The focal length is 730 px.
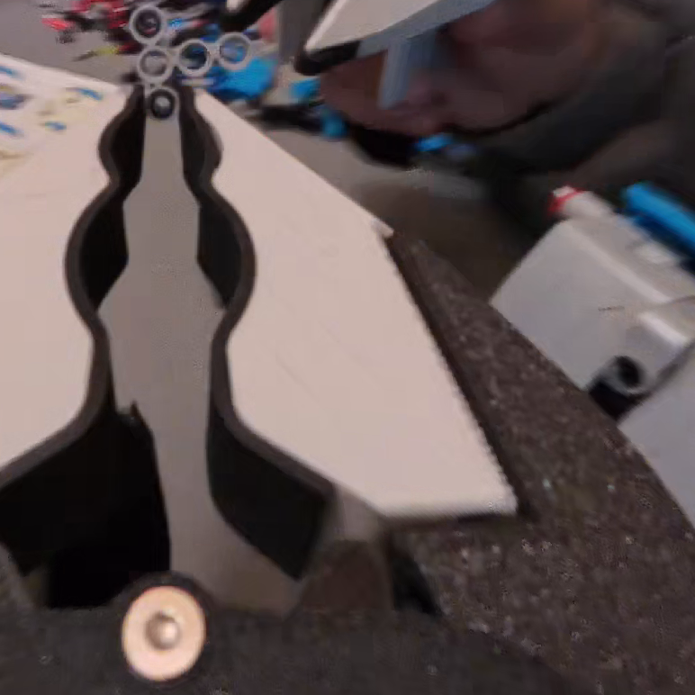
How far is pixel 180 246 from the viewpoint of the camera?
0.958ft

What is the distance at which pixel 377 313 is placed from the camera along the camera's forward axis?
88mm

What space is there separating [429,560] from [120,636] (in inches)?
1.04

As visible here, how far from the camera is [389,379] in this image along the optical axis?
8.2 centimetres

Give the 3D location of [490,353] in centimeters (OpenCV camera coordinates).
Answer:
(1.4, 0.0, 8.7)

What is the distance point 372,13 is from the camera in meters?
0.157

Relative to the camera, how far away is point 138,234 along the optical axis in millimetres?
285

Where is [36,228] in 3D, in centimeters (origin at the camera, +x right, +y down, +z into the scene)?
(-4.0, -1.5, 8.8)

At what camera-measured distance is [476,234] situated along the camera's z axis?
0.382 metres

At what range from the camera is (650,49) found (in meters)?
0.291

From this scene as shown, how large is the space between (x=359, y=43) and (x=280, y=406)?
11.0 cm

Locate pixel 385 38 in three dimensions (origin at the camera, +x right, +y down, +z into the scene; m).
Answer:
(0.010, -0.071, 0.162)

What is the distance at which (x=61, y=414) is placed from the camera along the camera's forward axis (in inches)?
2.79

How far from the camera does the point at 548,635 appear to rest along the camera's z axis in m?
0.067
